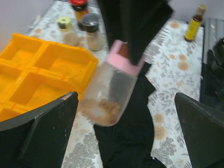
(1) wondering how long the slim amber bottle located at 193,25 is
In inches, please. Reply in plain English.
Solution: It measures roughly 5.8 inches.
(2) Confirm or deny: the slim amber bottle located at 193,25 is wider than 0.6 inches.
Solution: yep
